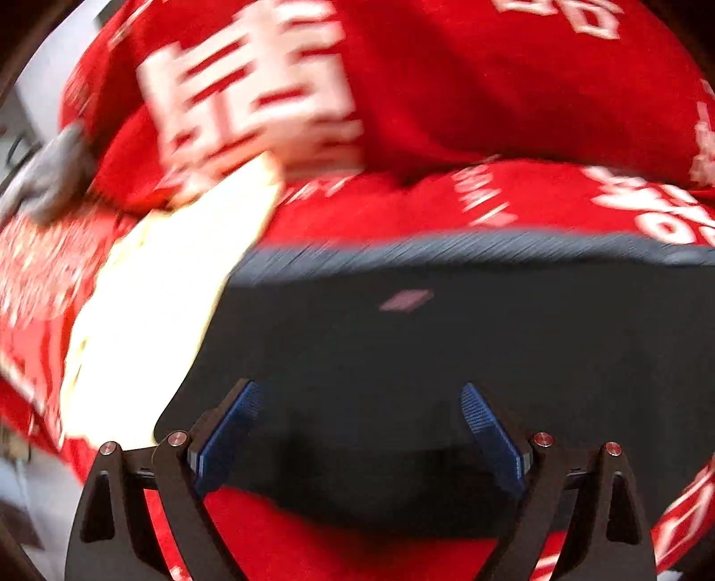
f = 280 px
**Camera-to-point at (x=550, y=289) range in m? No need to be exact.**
0.14 m

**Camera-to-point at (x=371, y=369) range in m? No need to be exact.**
0.15 m

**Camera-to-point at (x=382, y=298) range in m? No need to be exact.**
0.17 m

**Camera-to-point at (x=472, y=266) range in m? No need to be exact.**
0.16 m

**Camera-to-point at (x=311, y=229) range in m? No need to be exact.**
0.28 m

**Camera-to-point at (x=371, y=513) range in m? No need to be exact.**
0.11 m

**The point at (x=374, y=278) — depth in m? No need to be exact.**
0.17 m

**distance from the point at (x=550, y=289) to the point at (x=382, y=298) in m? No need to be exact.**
0.11 m

